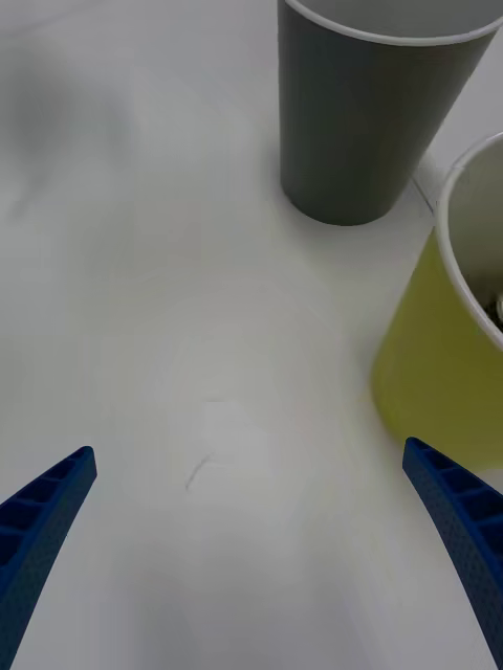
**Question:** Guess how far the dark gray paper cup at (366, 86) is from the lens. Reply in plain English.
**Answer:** Approximately 333 millimeters.

